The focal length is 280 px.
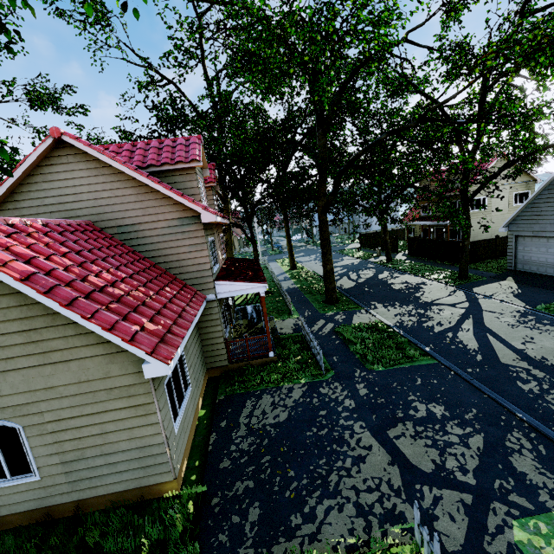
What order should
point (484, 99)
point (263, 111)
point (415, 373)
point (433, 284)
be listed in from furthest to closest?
point (263, 111) → point (433, 284) → point (484, 99) → point (415, 373)

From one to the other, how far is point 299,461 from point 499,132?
2714 centimetres

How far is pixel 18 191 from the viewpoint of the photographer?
30.5 ft

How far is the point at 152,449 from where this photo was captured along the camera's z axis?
6121mm

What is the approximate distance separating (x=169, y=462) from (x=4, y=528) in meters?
3.81

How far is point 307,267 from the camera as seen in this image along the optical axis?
34.0m

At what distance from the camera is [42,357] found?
5.52m

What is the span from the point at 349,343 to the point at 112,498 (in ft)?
32.2

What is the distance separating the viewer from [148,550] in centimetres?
548

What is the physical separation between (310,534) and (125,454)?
4158mm

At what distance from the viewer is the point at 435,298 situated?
57.3 ft

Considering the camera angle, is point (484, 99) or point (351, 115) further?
point (351, 115)

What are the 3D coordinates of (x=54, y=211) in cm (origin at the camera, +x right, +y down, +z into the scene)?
(-768, -225, 955)

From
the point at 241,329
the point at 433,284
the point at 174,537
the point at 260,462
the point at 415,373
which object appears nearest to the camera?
the point at 174,537

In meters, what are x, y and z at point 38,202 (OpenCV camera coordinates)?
(-8.13, -2.55, 9.44)

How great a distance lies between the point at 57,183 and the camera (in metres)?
9.40

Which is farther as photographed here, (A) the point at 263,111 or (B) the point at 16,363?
(A) the point at 263,111

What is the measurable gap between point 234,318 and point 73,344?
11.3 meters

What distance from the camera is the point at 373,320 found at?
15242mm

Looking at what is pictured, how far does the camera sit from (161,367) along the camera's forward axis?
5.51 meters

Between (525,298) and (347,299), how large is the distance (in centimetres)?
979

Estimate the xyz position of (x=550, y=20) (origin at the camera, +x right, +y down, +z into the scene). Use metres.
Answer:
(9.30, -8.71, 9.40)

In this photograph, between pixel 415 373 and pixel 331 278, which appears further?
pixel 331 278
